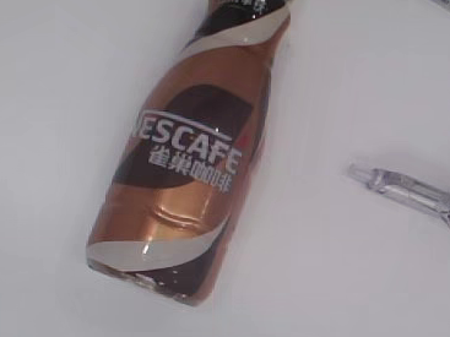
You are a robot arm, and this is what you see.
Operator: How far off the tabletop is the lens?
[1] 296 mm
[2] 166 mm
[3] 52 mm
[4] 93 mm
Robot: 1
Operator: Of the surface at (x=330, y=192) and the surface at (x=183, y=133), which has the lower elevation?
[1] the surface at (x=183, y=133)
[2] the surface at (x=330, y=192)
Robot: 2
